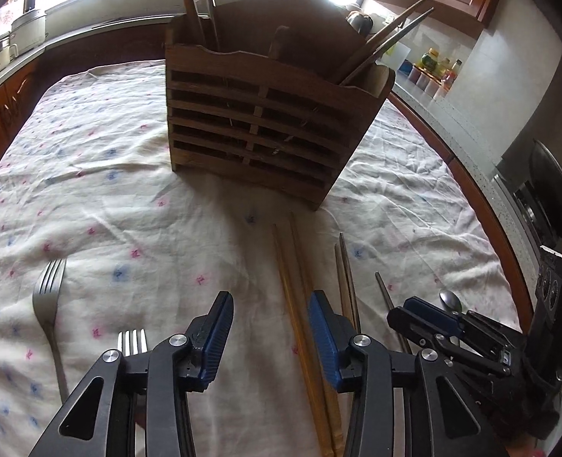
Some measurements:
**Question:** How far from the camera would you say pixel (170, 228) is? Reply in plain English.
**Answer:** It's about 0.162m away.

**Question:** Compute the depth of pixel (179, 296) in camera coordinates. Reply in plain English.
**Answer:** Close to 0.137m.

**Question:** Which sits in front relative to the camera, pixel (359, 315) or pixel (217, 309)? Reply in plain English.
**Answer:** That would be pixel (217, 309).

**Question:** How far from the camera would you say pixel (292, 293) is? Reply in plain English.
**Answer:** The depth is 0.159m.

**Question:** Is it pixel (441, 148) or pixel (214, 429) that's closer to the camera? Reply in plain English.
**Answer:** Pixel (214, 429), I think.

